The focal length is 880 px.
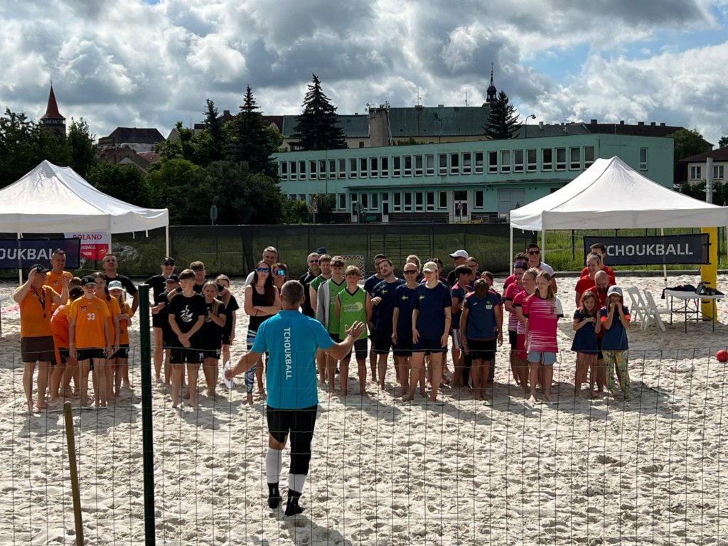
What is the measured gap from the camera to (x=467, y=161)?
62969 millimetres

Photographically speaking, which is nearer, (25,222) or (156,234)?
(25,222)

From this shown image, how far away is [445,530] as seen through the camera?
19.4 feet

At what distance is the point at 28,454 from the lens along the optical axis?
757 centimetres

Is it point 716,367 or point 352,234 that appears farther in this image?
point 352,234

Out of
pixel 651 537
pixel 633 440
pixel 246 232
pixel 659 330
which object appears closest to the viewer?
pixel 651 537

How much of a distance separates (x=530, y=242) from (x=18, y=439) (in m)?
20.6

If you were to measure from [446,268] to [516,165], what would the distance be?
35716 millimetres

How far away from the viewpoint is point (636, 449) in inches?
300

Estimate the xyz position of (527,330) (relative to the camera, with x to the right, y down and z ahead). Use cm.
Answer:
(180, 63, 966)

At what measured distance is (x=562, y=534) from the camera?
585 centimetres

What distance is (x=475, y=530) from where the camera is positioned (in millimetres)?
5910

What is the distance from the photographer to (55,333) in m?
9.36

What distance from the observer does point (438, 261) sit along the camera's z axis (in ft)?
34.6

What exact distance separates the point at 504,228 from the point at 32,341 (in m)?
18.9

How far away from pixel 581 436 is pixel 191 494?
3.67m

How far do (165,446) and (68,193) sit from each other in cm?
906

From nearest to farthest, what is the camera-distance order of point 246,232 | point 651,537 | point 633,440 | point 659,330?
point 651,537 → point 633,440 → point 659,330 → point 246,232

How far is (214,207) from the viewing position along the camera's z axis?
35.9 m

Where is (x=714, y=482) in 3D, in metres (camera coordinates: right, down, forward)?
(2.75, 1.64, 6.88)

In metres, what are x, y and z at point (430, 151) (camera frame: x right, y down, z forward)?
(4.88, -8.90, 64.38)

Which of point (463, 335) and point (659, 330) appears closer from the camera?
point (463, 335)

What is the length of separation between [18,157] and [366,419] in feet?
135
